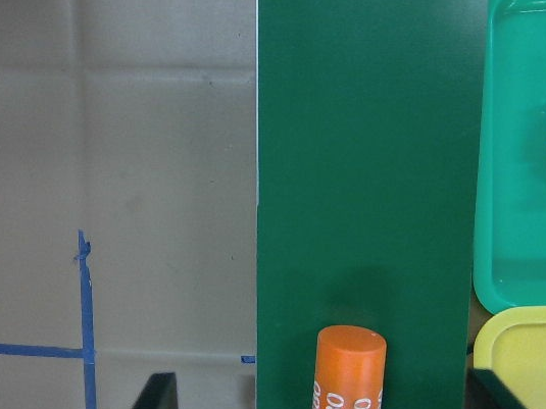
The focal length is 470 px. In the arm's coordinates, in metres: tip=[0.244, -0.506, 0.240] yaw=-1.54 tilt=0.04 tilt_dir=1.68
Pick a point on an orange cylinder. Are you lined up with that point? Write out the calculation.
Orange cylinder: pixel (350, 353)
Going straight down, the gripper lands at: (311, 272)
Offset right in the image ≈ 0.023 m
Offset up in the image ≈ -0.042 m
Image right, in the arm's axes = (cos(yaw), sin(yaw)) = (cos(-1.54), sin(-1.54)) = (0.031, -1.000)
Image up, in the arm's axes = (-sin(yaw), cos(yaw)) = (1.000, 0.031)
Move = offset right * image right + offset up * image up = 0.023 * (0.031, -1.000) + (-0.042) * (1.000, 0.031) = (-0.041, -0.024) m
New position = tip + move = (0.244, -0.506) + (-0.041, -0.024) = (0.203, -0.530) m
Distance to move = sqrt((-0.041)^2 + (-0.024)^2) = 0.048 m
Lined up (within 0.02 m)? 0.048 >= 0.02, so no
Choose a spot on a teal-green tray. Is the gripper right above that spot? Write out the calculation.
Teal-green tray: pixel (541, 231)
Going straight down, the gripper lands at: (311, 272)
Offset right in the image ≈ 0.189 m
Offset up in the image ≈ 0.017 m
Image right, in the arm's axes = (cos(yaw), sin(yaw)) = (cos(-1.54), sin(-1.54)) = (0.031, -1.000)
Image up, in the arm's axes = (-sin(yaw), cos(yaw)) = (1.000, 0.031)
Move = offset right * image right + offset up * image up = 0.189 * (0.031, -1.000) + 0.017 * (1.000, 0.031) = (0.023, -0.188) m
New position = tip + move = (0.244, -0.506) + (0.023, -0.188) = (0.267, -0.694) m
Distance to move = sqrt(0.023^2 + (-0.188)^2) = 0.189 m
Lined up (within 0.02 m)? 0.189 >= 0.02, so no
